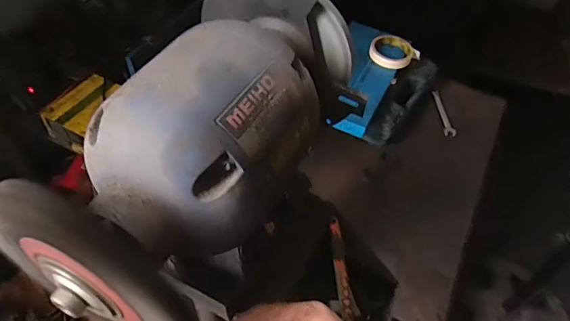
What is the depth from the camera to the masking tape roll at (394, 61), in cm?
94.6
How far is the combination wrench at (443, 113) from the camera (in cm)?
97.2
